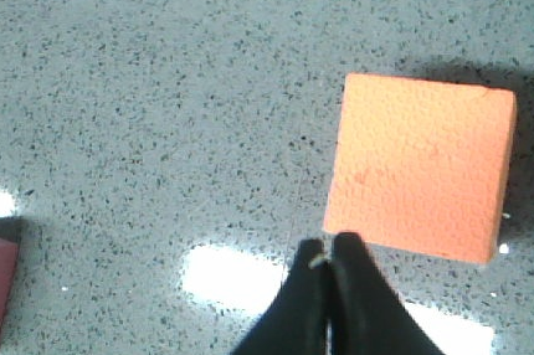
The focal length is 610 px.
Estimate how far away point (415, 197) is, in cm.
21.2
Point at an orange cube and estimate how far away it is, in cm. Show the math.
Position in the image: (424, 145)
Endpoints: (337, 152), (505, 178)
Size in pixels = √((505 - 337)² + (178 - 152)²) = 170 px
True size ≈ 5.9 cm
Distance = focal length × true size / size in pixels = 610 × 5.9 / 170 = 21.2 cm
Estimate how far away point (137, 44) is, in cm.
32.6
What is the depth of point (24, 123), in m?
0.342
